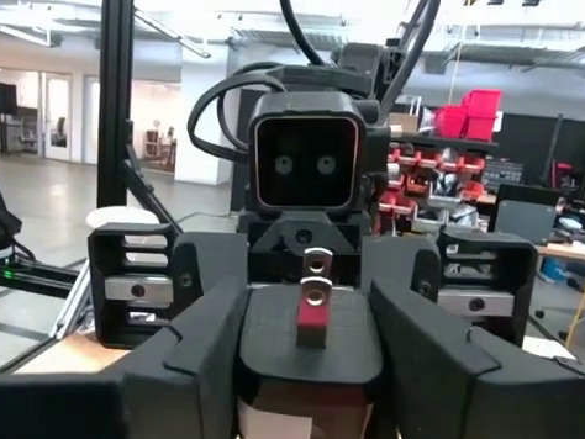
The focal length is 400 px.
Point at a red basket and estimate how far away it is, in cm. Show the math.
Position in the image: (480, 100)
Endpoints: (463, 102), (498, 104)
Span in pixels = √((498 - 463)² + (104 - 102)²) = 35 px
Actual span ≈ 16.4 cm
Distance from the camera = focal length · actual span / span in pixels = 400 · 16.4 / 35 = 187.4 cm
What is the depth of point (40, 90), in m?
5.051
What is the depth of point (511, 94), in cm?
467.0
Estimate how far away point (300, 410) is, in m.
0.078
